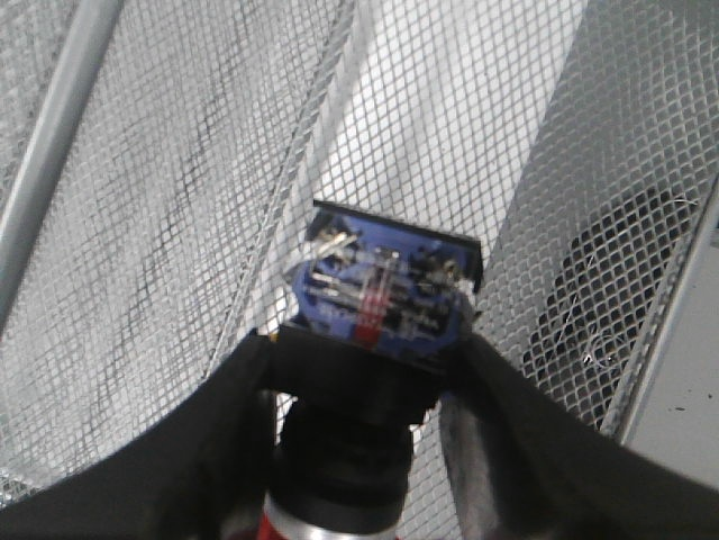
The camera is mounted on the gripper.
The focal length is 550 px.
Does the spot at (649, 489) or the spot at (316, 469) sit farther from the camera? spot at (316, 469)
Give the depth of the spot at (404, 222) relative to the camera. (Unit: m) 0.111
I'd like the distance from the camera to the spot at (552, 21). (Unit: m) 0.244
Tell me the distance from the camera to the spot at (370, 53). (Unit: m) 0.249
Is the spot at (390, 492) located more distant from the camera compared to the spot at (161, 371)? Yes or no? No.
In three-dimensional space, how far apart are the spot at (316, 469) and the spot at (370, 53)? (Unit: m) 0.193
